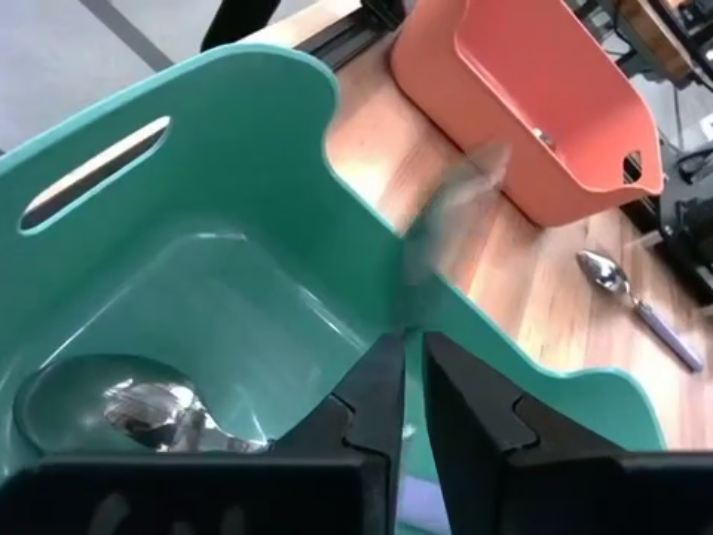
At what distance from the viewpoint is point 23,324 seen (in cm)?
13.0

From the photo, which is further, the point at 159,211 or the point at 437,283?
the point at 437,283

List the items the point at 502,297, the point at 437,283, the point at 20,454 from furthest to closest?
the point at 502,297
the point at 437,283
the point at 20,454

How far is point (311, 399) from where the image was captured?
0.19m

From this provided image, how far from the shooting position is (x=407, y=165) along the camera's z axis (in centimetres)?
29.5

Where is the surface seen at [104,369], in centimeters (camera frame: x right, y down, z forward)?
(-7.6, 3.1, 14.8)

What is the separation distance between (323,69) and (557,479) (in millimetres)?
142

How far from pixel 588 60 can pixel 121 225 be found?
373mm

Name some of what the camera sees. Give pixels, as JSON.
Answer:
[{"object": "blurred spoon", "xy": [452, 208]}]

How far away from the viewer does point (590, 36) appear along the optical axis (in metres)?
0.36

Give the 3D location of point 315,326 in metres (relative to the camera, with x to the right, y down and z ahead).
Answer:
(-0.017, 0.025, 0.203)

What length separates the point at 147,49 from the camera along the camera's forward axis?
1.24 meters

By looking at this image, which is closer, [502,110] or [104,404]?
[104,404]

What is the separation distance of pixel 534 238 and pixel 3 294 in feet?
1.04

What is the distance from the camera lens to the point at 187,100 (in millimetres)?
128

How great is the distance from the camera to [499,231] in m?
0.33

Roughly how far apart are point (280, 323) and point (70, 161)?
4.23 inches

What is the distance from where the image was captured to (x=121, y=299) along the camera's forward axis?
0.16 m
